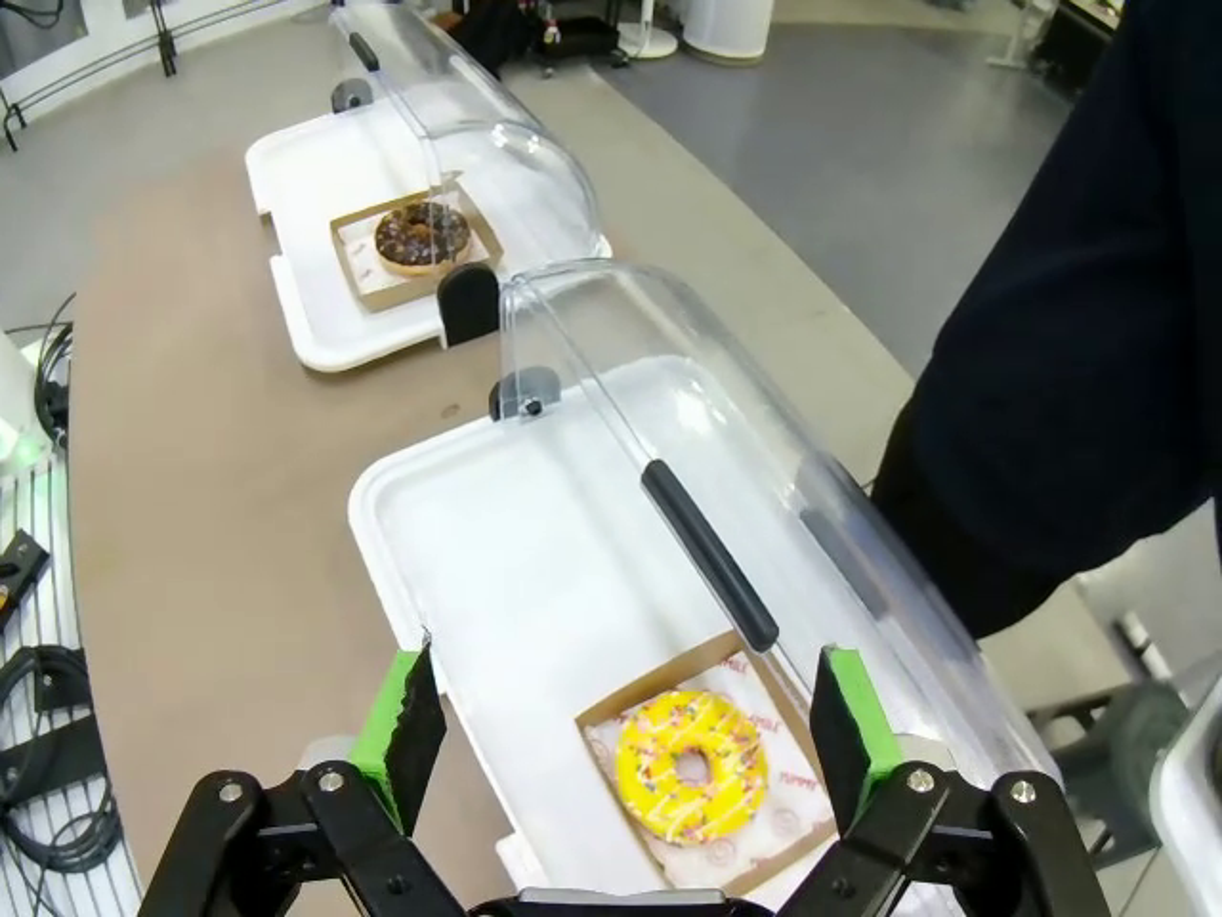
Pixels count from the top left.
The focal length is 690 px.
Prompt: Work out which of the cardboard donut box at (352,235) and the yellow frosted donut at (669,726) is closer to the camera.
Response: Pretty sure it's the yellow frosted donut.

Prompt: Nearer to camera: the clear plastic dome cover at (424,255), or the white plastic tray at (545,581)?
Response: I'd say the white plastic tray.

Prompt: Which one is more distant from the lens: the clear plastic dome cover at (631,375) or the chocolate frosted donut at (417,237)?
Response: I think the chocolate frosted donut.

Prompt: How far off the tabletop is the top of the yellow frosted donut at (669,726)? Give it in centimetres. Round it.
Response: It reaches 4 cm.

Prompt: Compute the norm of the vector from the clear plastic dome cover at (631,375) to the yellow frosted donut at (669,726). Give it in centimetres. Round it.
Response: approx 20 cm

